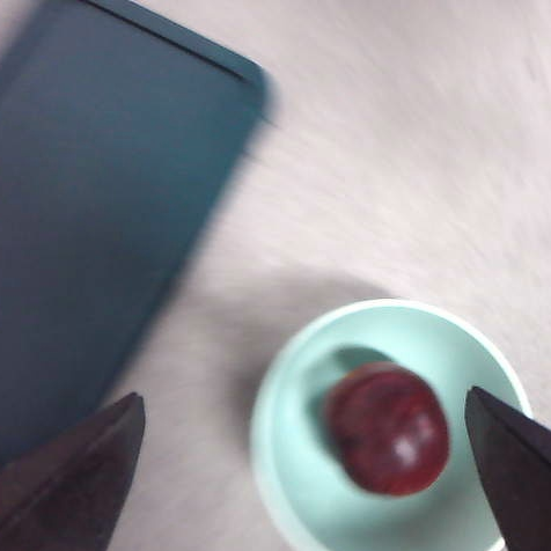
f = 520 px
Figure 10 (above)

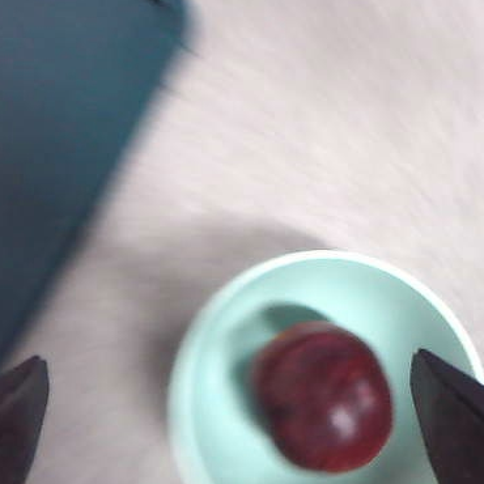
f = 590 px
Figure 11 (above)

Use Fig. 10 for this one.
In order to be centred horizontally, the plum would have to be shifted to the left.
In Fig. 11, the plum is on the right.
